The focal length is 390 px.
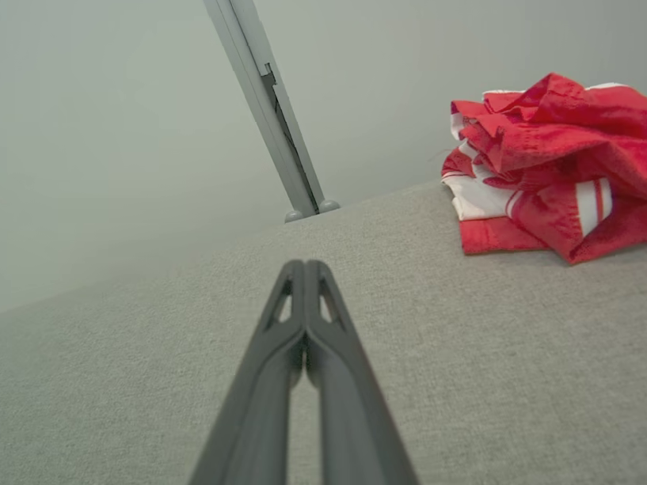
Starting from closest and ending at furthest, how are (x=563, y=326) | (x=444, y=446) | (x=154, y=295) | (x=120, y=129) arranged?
(x=444, y=446) → (x=563, y=326) → (x=154, y=295) → (x=120, y=129)

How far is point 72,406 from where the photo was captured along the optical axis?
0.934ft

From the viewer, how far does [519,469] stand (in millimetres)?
166

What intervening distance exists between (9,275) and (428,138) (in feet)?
3.215

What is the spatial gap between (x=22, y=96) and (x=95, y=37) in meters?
0.187

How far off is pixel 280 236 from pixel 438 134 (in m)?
0.391

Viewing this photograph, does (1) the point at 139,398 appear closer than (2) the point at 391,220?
Yes

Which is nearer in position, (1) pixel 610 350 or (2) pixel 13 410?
(1) pixel 610 350

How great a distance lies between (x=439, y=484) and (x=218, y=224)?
685mm

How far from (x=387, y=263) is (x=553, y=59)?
519 mm

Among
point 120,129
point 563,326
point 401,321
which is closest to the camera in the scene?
point 563,326

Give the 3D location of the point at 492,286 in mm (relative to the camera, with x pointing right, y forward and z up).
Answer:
(111, 256, -28)

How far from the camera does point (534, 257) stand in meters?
0.265

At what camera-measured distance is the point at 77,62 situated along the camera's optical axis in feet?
2.054

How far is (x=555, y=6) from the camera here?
0.569 metres

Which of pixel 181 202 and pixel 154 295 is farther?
pixel 181 202

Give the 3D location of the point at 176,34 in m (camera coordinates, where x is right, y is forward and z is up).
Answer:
(-0.231, 0.601, 0.328)

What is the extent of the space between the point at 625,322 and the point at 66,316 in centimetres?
51.5

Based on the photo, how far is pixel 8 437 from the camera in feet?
0.916

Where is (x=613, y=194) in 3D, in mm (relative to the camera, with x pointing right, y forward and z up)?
(178, 241, 30)

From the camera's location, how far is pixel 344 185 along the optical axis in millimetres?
734

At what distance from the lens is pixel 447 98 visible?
0.643 m

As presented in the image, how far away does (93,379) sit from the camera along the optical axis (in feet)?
0.999
